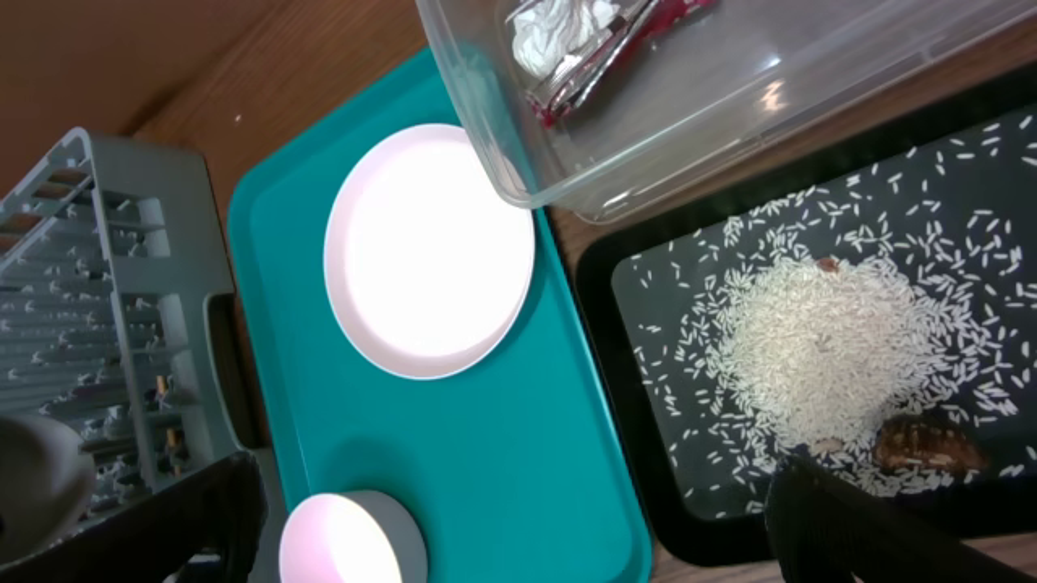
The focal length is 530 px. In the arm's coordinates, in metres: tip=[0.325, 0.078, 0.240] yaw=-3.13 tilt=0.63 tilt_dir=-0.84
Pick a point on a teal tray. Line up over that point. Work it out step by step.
Teal tray: pixel (483, 444)
Where the gripper would land: (692, 359)
Error right in the image ≈ -0.145 m
Error up in the image ≈ -0.068 m
Image right, in the arm's axes = (cos(yaw), sin(yaw)) = (cos(-3.13), sin(-3.13)) = (-1.000, -0.012)
Image up, in the arm's axes = (-sin(yaw), cos(yaw)) = (0.012, -1.000)
Move = error right * image right + error up * image up = -0.145 * (-1.000, -0.012) + (-0.068) * (0.012, -1.000) = (0.144, 0.070) m
New position = tip + move = (0.325, 0.078) + (0.144, 0.070) = (0.469, 0.148) m
Distance to move = sqrt(0.144^2 + 0.070^2) = 0.160 m
Lined up already (within 0.02 m)? 0.160 >= 0.02, so no
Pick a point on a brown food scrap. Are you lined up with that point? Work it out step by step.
Brown food scrap: pixel (924, 442)
Where the gripper would land: (692, 359)
Error right in the image ≈ 0.110 m
Error up in the image ≈ -0.033 m
Image right, in the arm's axes = (cos(yaw), sin(yaw)) = (cos(-3.13), sin(-3.13)) = (-1.000, -0.012)
Image up, in the arm's axes = (-sin(yaw), cos(yaw)) = (0.012, -1.000)
Move = error right * image right + error up * image up = 0.110 * (-1.000, -0.012) + (-0.033) * (0.012, -1.000) = (-0.110, 0.032) m
New position = tip + move = (0.325, 0.078) + (-0.110, 0.032) = (0.215, 0.110) m
Distance to move = sqrt((-0.110)^2 + 0.032^2) = 0.115 m
Lined up (within 0.02 m)? 0.115 >= 0.02, so no
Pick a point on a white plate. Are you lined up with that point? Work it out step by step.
White plate: pixel (430, 243)
Where the gripper would land: (692, 359)
Error right in the image ≈ -0.191 m
Error up in the image ≈ 0.079 m
Image right, in the arm's axes = (cos(yaw), sin(yaw)) = (cos(-3.13), sin(-3.13)) = (-1.000, -0.012)
Image up, in the arm's axes = (-sin(yaw), cos(yaw)) = (0.012, -1.000)
Move = error right * image right + error up * image up = -0.191 * (-1.000, -0.012) + 0.079 * (0.012, -1.000) = (0.192, -0.077) m
New position = tip + move = (0.325, 0.078) + (0.192, -0.077) = (0.517, 0.001) m
Distance to move = sqrt(0.192^2 + (-0.077)^2) = 0.207 m
Lined up (within 0.02 m)? 0.207 >= 0.02, so no
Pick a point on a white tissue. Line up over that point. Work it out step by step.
White tissue: pixel (548, 26)
Where the gripper would land: (692, 359)
Error right in the image ≈ -0.073 m
Error up in the image ≈ 0.197 m
Image right, in the arm's axes = (cos(yaw), sin(yaw)) = (cos(-3.13), sin(-3.13)) = (-1.000, -0.012)
Image up, in the arm's axes = (-sin(yaw), cos(yaw)) = (0.012, -1.000)
Move = error right * image right + error up * image up = -0.073 * (-1.000, -0.012) + 0.197 * (0.012, -1.000) = (0.075, -0.196) m
New position = tip + move = (0.325, 0.078) + (0.075, -0.196) = (0.400, -0.118) m
Distance to move = sqrt(0.075^2 + (-0.196)^2) = 0.210 m
Lined up already (within 0.02 m)? 0.210 >= 0.02, so no
